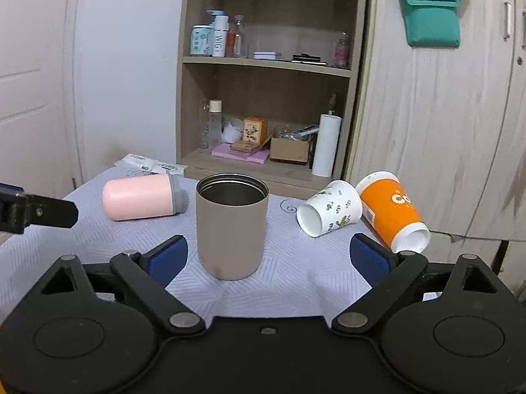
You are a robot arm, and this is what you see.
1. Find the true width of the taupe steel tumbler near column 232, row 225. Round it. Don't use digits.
Seven centimetres
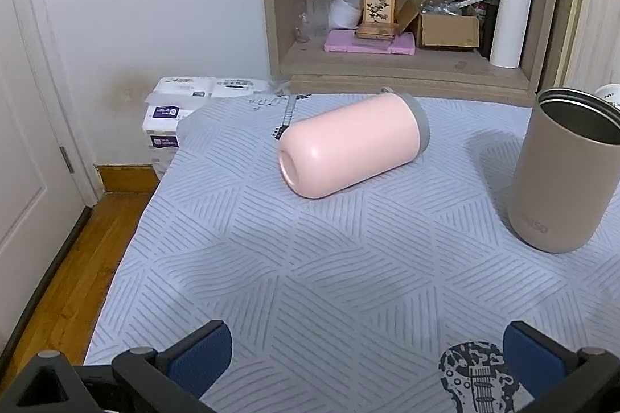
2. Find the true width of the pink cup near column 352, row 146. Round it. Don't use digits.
Six centimetres
